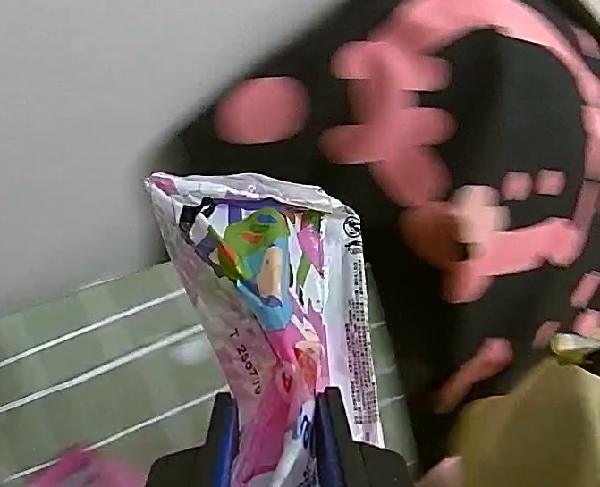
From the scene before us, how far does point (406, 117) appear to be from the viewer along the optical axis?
0.330 metres

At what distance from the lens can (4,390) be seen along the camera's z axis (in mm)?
240

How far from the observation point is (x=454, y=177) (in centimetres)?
32.6

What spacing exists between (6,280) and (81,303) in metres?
0.044

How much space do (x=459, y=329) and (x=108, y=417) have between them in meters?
0.235

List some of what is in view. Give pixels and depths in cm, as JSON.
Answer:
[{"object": "green checked table", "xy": [63, 359], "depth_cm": 25.5}, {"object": "colourful cartoon snack wrapper", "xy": [278, 314], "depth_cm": 12.5}]

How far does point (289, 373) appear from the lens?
0.122 meters

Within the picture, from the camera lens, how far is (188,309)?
0.948 ft

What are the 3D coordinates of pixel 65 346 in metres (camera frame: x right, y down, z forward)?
(-0.119, 0.051, 0.260)

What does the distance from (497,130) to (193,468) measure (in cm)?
30.2

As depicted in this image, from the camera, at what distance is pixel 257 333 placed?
0.125 metres

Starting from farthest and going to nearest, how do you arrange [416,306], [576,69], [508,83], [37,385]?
[576,69] > [416,306] > [508,83] > [37,385]

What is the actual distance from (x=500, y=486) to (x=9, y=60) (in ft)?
1.117

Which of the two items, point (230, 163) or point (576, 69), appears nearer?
point (230, 163)

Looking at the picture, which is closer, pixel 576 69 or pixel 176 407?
pixel 176 407

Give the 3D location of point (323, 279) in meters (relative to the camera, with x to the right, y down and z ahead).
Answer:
(0.006, 0.009, 0.138)

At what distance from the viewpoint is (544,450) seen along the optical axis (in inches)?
10.88

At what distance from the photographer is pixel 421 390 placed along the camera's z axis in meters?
0.386
